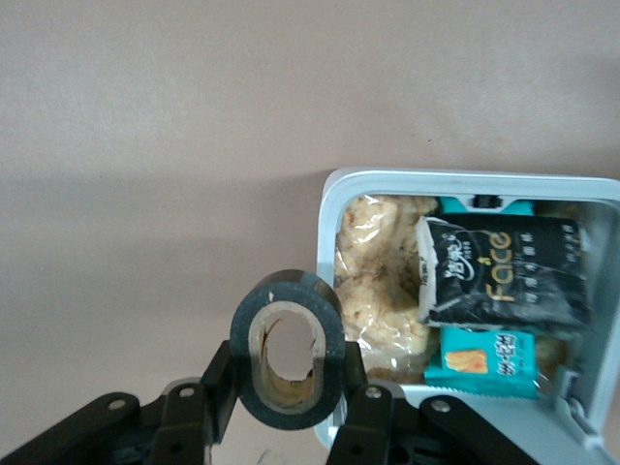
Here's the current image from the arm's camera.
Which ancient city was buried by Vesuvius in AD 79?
Pompeii was buried by the eruption of Mount Vesuvius in AD 79.
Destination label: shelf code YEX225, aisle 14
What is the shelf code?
The shelf code is YEX225.
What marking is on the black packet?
It has the word "face" in gold-coloured letters, along with some white characters.
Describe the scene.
A black gripper is holding a roll of dark tape above a plain, light brownish surface. Beside it is an open, pale container holding packaged items, including a black packet, teal packets and something beige in clear wrapping.
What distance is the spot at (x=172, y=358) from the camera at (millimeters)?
318 millimetres.
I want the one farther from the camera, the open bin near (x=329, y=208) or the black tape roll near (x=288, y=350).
The black tape roll.
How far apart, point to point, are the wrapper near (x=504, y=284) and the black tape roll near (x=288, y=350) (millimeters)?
197 millimetres.
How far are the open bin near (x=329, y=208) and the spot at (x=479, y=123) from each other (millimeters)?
166 millimetres.
